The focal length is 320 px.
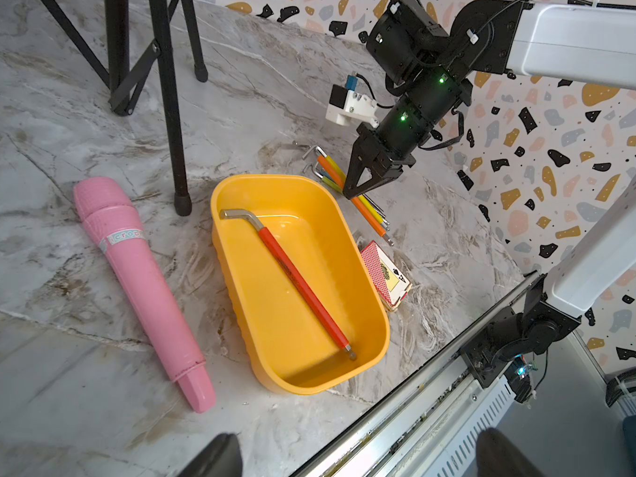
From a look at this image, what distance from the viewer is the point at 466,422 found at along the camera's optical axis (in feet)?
1.40

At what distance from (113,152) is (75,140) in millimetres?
34

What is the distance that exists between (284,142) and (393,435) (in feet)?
1.45

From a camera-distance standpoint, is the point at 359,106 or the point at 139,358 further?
the point at 359,106

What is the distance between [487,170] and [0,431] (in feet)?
3.02

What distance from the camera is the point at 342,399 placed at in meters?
0.37

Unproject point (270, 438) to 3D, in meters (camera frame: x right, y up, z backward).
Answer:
(-0.047, -0.191, -0.316)

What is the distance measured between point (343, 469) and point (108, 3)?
0.49m

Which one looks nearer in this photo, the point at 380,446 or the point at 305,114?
the point at 380,446

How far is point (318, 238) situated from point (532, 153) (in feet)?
1.99

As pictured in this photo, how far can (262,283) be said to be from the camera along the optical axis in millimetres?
393

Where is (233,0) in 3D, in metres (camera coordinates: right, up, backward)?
(-0.160, 0.441, -0.692)

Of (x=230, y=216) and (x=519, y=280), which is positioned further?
(x=519, y=280)

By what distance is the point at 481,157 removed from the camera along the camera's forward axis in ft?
2.63

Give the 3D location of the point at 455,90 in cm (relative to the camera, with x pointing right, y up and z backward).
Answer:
(16.6, 16.5, -37.1)

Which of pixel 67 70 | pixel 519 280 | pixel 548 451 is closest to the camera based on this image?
pixel 67 70

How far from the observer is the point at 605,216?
35.7cm

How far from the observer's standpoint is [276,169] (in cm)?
50.7

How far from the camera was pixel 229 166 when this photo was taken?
471 millimetres

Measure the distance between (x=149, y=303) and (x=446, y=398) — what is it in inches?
15.76

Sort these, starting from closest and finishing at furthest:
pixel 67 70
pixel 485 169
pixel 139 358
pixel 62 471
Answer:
1. pixel 62 471
2. pixel 139 358
3. pixel 67 70
4. pixel 485 169

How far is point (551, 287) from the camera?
411 millimetres

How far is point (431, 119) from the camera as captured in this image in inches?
15.51
